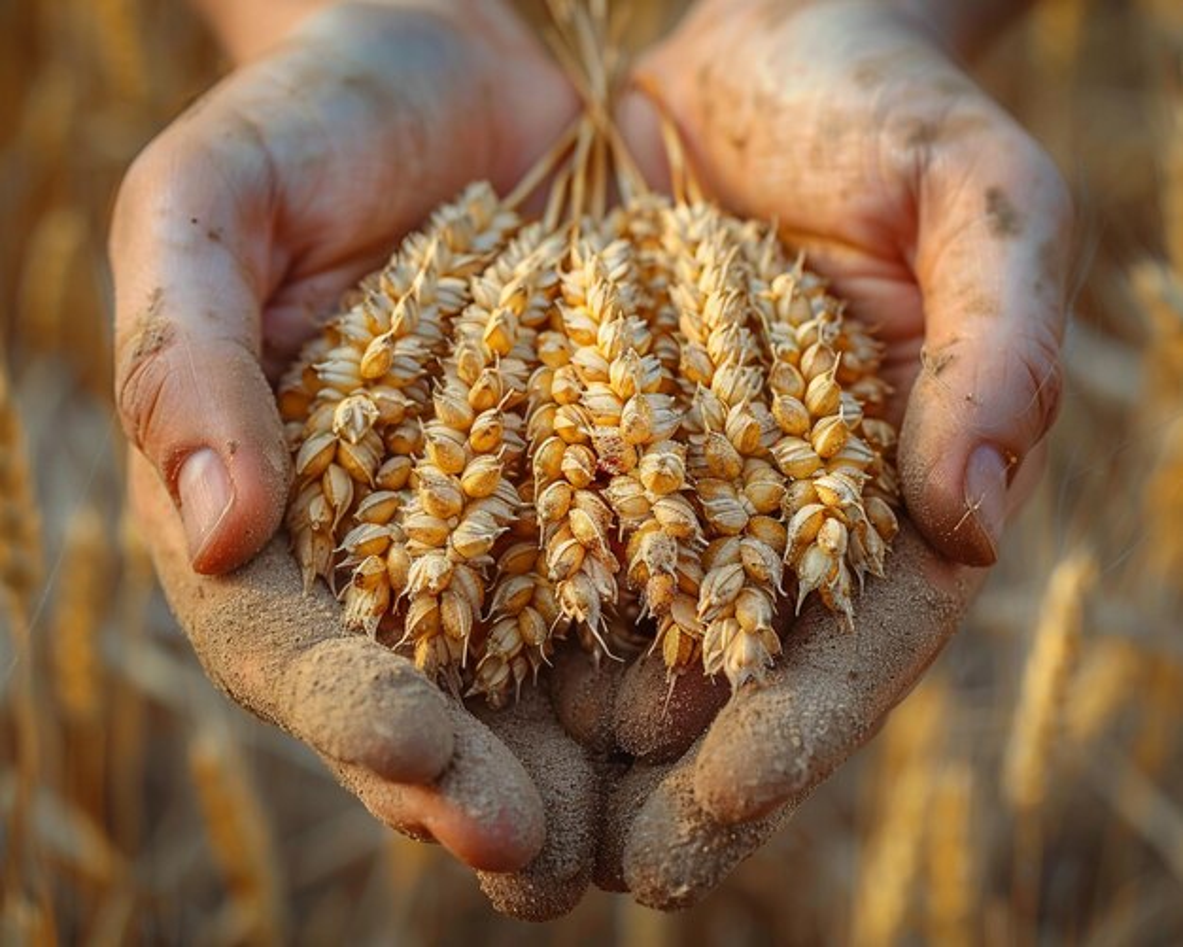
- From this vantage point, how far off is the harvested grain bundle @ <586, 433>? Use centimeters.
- I'd say 32.4 centimeters.
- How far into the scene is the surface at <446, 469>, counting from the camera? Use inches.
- Close to 12.7 inches.
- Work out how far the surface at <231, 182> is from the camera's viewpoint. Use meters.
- It's roughly 0.351 meters from the lens.
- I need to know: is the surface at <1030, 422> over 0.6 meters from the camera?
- no
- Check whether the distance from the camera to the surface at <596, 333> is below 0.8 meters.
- yes
